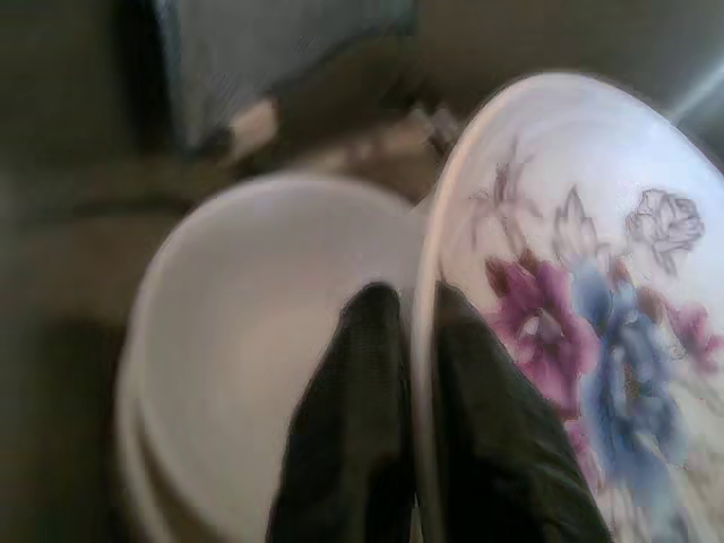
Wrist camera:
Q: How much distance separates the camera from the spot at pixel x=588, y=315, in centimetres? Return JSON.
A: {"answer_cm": 14.0}
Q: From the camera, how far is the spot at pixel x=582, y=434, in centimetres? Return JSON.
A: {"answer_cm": 12.5}
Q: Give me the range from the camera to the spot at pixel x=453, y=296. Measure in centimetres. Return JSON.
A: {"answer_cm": 8.1}
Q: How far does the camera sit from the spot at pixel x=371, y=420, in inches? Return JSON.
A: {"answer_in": 2.3}
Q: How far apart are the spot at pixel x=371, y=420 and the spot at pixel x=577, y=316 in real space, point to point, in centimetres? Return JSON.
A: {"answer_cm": 10.0}
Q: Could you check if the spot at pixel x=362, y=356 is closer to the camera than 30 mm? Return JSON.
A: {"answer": false}
